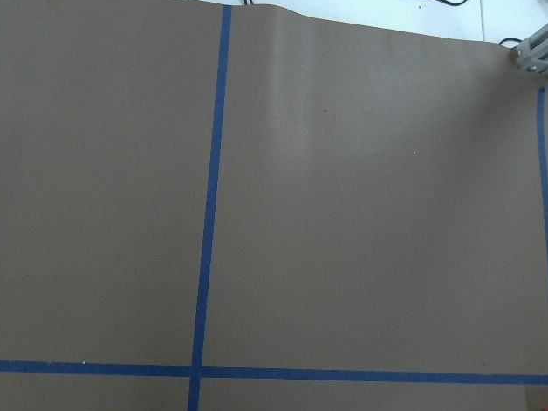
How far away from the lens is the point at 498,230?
18.40 inches

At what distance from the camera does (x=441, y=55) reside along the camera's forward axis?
49.9 cm

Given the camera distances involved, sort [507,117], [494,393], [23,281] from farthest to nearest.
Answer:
1. [507,117]
2. [494,393]
3. [23,281]

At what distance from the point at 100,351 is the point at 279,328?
172 millimetres

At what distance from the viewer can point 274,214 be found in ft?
1.411

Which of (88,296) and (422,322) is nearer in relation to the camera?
(88,296)

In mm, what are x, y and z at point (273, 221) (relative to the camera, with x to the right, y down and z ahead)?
(0, 17, 428)

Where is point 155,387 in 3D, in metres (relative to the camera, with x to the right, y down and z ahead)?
(-0.112, 0.172, 0.382)

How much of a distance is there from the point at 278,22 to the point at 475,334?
16.32 inches

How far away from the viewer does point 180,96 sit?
438 millimetres

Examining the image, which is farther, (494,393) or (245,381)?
(494,393)

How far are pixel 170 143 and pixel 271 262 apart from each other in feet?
0.537

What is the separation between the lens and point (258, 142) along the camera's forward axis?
1.450ft

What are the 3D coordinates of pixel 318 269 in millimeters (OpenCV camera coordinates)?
(47, 67, 427)

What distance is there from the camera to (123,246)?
0.400 m

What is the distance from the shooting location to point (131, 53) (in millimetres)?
438

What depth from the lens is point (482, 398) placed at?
16.88 inches

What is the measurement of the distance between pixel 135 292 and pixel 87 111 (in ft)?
0.635

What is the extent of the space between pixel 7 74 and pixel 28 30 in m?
0.054

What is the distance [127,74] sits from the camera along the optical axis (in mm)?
433

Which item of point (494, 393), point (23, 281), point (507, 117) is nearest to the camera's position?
point (23, 281)

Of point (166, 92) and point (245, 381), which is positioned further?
point (166, 92)

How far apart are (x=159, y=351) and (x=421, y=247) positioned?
29.5 centimetres
